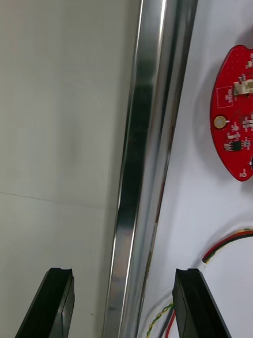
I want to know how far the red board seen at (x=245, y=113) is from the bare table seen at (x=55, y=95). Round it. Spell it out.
Ten centimetres
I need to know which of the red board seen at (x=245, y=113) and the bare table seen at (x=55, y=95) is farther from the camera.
The bare table
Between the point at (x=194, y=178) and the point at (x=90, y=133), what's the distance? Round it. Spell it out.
Seven centimetres
